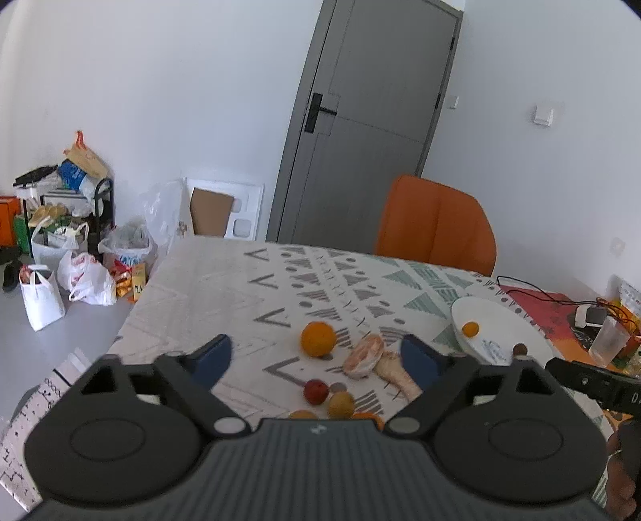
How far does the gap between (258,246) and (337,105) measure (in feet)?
4.378

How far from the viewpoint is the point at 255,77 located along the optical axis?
134.9cm

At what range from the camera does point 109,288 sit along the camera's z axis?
3.864 feet

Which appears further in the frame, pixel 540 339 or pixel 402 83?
pixel 402 83

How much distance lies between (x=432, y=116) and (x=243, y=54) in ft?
3.932

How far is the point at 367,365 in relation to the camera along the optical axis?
303 mm

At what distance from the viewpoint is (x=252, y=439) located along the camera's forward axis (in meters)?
0.054

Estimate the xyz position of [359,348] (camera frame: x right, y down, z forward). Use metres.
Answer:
(0.046, 0.090, 0.324)

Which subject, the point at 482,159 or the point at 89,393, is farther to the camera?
the point at 482,159

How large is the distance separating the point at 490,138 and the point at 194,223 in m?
1.676

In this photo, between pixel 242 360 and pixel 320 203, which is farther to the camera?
pixel 320 203

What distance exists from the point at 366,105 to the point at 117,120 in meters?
1.456

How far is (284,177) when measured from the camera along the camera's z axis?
1660mm

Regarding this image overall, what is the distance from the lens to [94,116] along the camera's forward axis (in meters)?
1.197

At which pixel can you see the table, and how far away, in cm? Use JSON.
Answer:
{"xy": [208, 277], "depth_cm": 40.5}

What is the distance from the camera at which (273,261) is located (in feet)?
1.605

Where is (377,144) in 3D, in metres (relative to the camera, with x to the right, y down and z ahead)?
(0.357, -0.744, 1.663)

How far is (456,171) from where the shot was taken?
1471 millimetres
